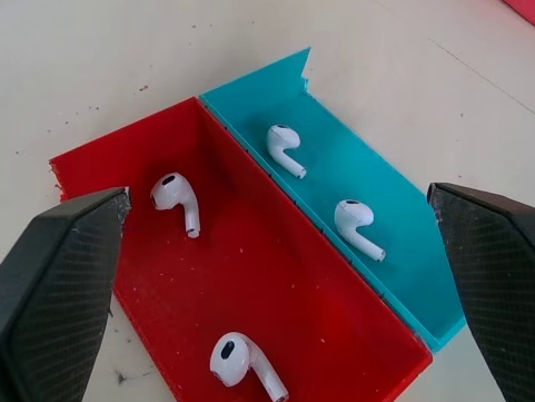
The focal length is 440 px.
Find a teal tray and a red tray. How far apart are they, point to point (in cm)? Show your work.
Teal tray: pixel (367, 184), depth ≈ 24.1 cm
Red tray: pixel (260, 274), depth ≈ 20.3 cm
Offset in the image plane ≈ 7.1 cm
Depth offset = 24.1 − 20.3 = 3.8 cm
Total distance = √(offset in the image plane² + depth offset²) = √(7.1² + 3.8²) = 8.1 cm
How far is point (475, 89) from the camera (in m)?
0.304
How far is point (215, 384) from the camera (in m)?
0.171
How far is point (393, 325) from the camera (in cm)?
16.0
